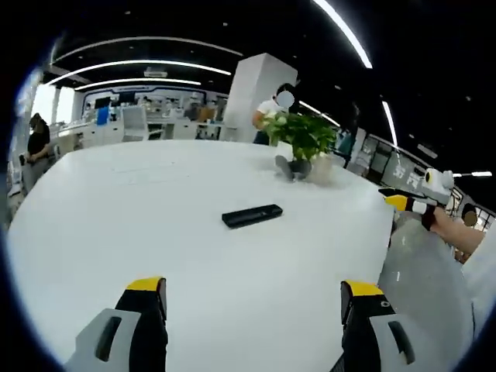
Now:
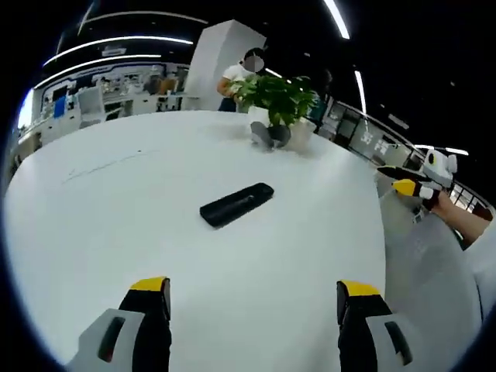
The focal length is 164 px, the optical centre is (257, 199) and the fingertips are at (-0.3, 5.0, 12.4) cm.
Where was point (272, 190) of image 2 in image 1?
[281, 210]
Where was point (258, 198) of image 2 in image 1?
[269, 214]
